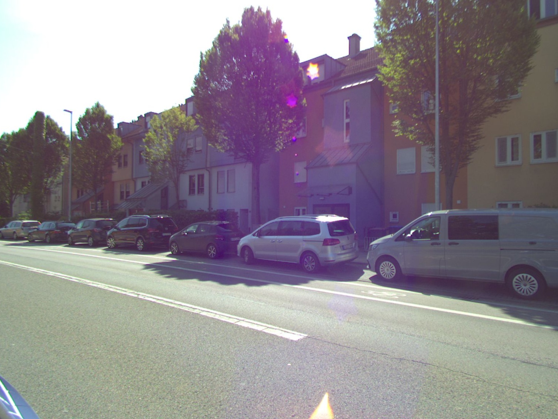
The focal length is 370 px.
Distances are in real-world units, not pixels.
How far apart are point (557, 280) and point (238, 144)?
14866 millimetres

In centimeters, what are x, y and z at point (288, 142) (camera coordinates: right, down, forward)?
(50, -343, 1948)

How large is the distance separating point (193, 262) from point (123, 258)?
3.40 m

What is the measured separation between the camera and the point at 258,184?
20421 millimetres

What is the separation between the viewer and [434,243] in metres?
8.90

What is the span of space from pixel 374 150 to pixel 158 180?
46.5 ft

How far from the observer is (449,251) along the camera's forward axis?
8.66 meters

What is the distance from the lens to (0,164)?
41226 mm

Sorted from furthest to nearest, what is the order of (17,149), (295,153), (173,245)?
(17,149) > (295,153) > (173,245)

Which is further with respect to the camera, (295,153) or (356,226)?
(295,153)

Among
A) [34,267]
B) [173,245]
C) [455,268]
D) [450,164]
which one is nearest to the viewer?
[455,268]

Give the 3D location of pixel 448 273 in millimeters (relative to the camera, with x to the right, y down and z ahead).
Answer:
(4115, 1517, 8768)

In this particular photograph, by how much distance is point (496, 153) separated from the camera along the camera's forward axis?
49.7 feet

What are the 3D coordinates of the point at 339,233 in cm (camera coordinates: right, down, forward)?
(183, 69, 1099)

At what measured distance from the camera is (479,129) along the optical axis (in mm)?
15597

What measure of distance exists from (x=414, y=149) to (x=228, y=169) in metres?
13.0

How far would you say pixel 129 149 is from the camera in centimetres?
3510

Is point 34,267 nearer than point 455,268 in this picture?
No

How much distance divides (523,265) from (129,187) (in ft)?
111

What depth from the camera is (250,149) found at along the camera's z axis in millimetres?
19876

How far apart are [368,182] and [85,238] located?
53.4ft

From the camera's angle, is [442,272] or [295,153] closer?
[442,272]

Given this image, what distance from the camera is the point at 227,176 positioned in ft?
84.9
